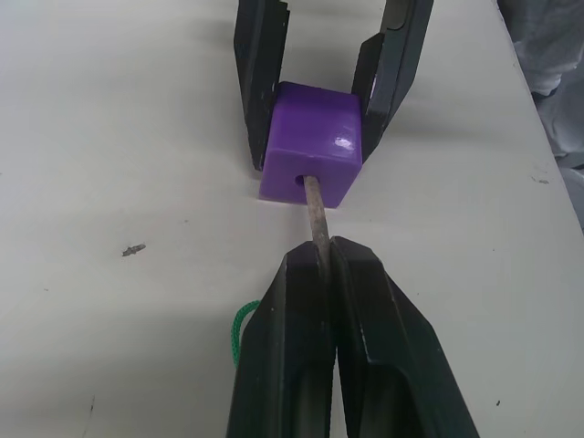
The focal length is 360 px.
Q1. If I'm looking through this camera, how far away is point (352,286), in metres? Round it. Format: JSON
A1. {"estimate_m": 0.07}

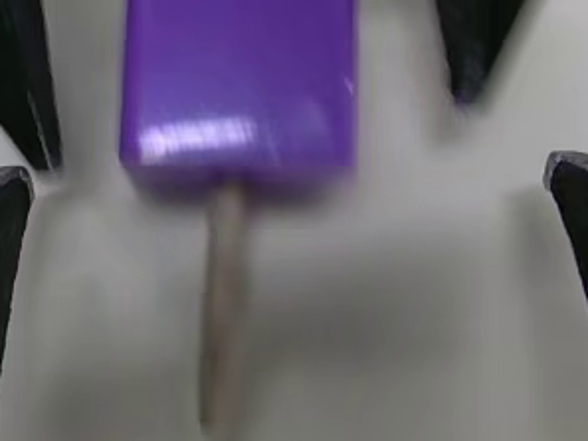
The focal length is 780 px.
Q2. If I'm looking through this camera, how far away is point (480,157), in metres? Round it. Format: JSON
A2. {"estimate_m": 0.12}

